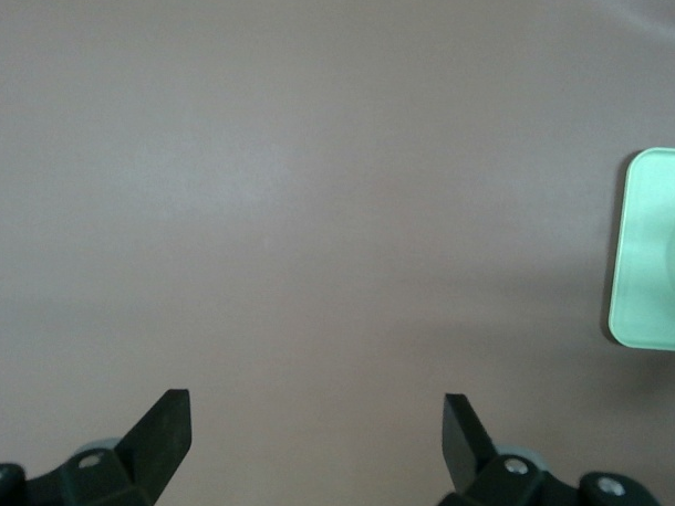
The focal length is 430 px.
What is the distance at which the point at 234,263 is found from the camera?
1.965 ft

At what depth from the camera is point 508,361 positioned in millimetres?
584

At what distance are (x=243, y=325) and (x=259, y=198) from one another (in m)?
0.18

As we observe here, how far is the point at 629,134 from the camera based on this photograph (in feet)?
1.82

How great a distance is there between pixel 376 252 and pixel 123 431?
0.45 m

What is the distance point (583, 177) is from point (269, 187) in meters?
0.42

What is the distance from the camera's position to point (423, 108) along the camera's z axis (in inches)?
22.44

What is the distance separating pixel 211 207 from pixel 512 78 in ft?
1.44

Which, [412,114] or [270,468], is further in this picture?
[270,468]

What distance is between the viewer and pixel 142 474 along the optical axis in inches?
4.69

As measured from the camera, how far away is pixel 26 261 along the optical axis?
24.24 inches

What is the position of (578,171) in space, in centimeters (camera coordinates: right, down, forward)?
(32.1, -10.8, 56.3)

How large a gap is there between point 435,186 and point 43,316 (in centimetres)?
58.7

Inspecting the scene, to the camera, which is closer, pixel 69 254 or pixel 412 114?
pixel 412 114

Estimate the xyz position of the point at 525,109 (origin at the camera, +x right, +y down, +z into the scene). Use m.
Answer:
(0.248, -0.190, 0.562)

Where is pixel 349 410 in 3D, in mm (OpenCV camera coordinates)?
(16, 222, 602)

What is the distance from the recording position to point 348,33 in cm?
56.9

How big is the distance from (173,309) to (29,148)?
0.30 metres

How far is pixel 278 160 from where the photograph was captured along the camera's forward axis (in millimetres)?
586

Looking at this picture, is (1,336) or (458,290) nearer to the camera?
(458,290)

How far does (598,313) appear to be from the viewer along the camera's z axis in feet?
1.88
